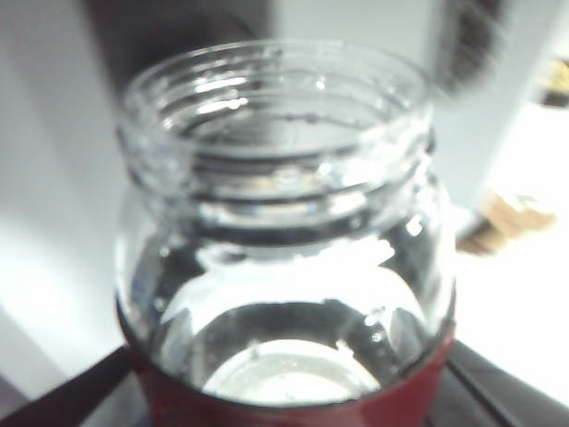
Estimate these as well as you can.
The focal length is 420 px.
Between the spot at pixel 106,301 and the spot at pixel 530,100, the one that comes first in depth is the spot at pixel 106,301.
Of the spot at pixel 517,320 and the spot at pixel 499,206, the one farther from the camera is the spot at pixel 499,206.
The spot at pixel 499,219 appears at a camera distance of 29.3 cm.
The spot at pixel 106,301 lies at a distance from the spot at pixel 465,80 of about 19.0 cm.
From where the picture was taken, the spot at pixel 465,80 is about 20.2 cm away.
The spot at pixel 27,285 appears at a camera distance of 12.9 cm.
